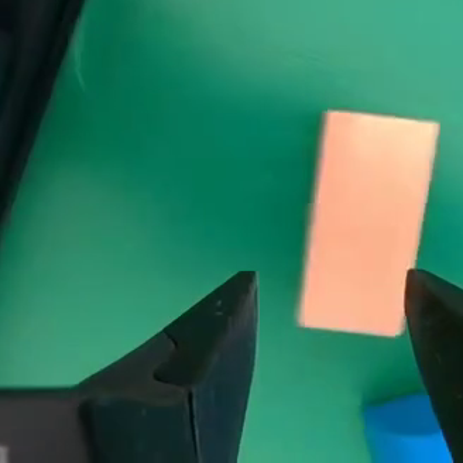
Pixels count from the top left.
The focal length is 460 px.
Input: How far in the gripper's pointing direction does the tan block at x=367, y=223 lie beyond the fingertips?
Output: 0.6 in
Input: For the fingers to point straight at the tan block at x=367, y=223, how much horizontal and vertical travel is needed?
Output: 0.4 in to the right / 0.5 in up
